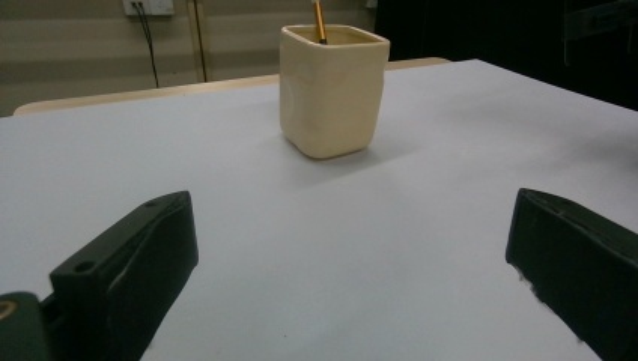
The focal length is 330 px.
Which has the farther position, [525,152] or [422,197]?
[525,152]

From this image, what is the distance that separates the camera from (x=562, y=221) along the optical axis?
66 millimetres

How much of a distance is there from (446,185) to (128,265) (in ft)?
0.944

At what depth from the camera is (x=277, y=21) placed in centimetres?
153.5

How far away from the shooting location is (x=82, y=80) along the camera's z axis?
1216 mm

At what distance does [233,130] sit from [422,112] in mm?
251

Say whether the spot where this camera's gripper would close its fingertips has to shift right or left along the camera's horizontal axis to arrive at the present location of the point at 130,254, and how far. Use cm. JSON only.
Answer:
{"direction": "left", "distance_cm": 4.6}

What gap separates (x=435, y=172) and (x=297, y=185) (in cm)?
13.9

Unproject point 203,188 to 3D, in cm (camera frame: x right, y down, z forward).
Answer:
(-9.6, 0.8, 27.5)

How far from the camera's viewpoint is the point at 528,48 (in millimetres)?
1072

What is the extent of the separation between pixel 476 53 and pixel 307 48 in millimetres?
1237

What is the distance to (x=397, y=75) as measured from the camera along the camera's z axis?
0.562 metres

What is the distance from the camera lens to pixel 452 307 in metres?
0.197

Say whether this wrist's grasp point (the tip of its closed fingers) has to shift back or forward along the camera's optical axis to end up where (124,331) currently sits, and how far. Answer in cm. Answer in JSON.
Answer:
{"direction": "back", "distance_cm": 5.4}

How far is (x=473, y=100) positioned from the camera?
49.3 cm

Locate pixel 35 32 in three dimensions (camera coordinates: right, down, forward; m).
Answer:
(-0.945, -0.493, 1.082)

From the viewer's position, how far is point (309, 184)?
0.952ft

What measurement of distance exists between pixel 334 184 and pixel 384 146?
0.306 feet

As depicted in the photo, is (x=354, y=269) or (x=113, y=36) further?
(x=113, y=36)

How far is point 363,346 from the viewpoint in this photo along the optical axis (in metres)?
0.173

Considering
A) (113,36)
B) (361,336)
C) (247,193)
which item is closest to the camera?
(361,336)

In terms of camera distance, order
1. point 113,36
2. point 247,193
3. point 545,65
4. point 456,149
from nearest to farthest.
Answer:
point 247,193 → point 456,149 → point 545,65 → point 113,36

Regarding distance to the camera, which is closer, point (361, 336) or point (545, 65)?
point (361, 336)

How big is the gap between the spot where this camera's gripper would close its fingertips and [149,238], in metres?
0.065

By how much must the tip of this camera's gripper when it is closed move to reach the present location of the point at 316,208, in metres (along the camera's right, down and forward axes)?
(-0.012, 0.016, 0.151)

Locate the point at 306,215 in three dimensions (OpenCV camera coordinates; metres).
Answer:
(-0.009, 0.028, 0.255)

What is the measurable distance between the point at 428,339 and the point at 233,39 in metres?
1.545
